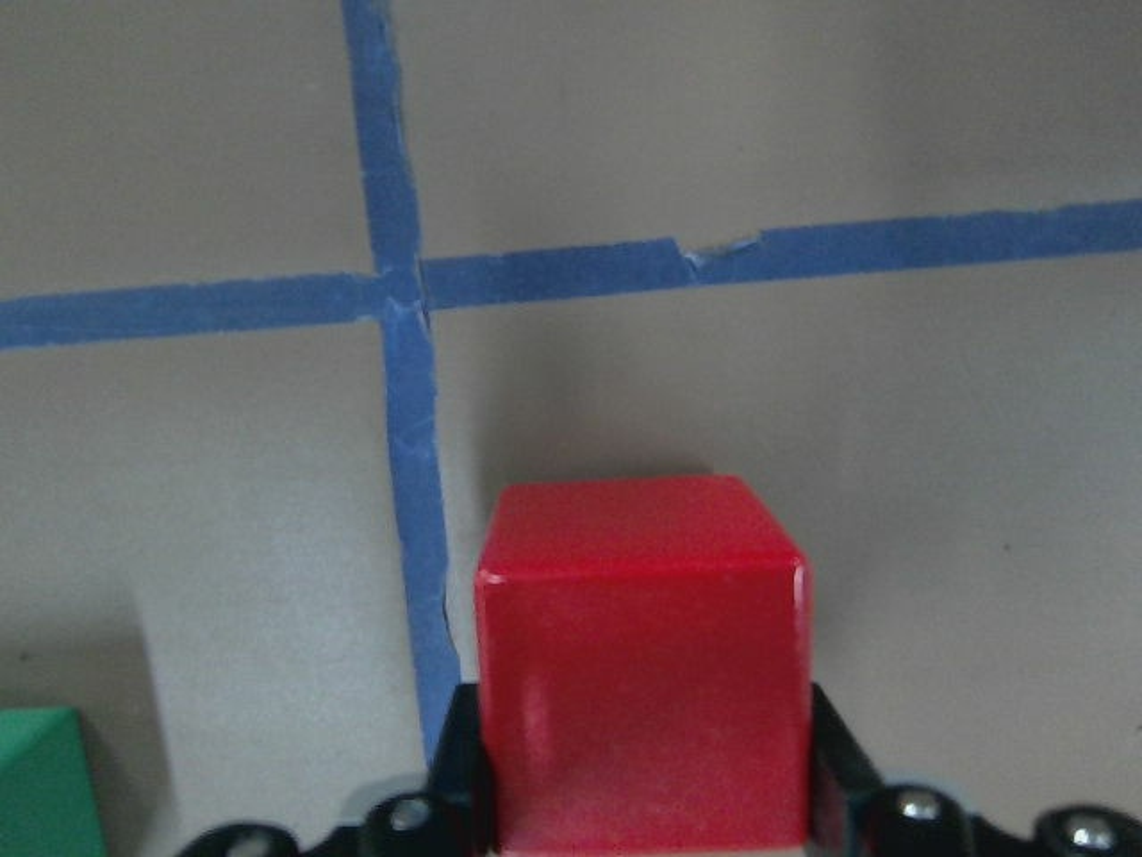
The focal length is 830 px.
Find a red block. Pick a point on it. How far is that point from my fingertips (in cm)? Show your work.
Where the fingertips would meet: at (637, 733), depth ≈ 16.0 cm
Red block: at (645, 602), depth ≈ 12.0 cm
Ahead = object depth − fingertip depth = 12.0 − 16.0 = -4.0 cm
Right of the fingertips ≈ -0.2 cm
Down from the fingertips ≈ -3.4 cm
Distance = √(ahead² + right² + down²) = √((-4.0)² + (-0.2)² + (-3.4)²) = 5.3 cm
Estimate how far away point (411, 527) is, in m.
0.171
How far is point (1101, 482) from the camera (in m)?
0.171
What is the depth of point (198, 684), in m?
0.176
